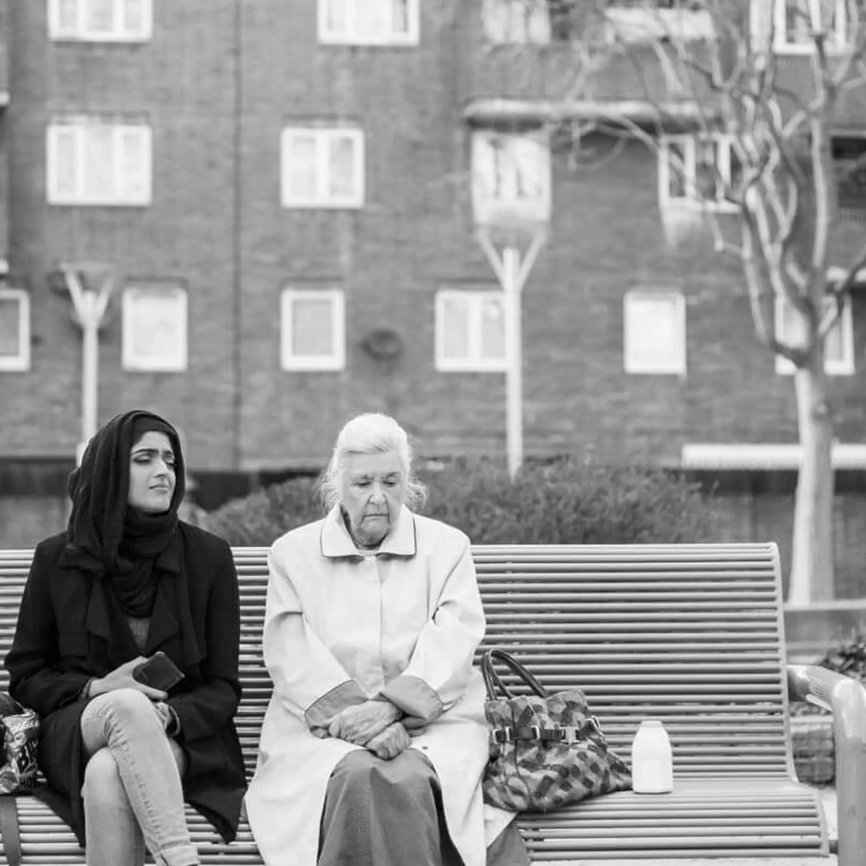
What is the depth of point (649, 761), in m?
7.555
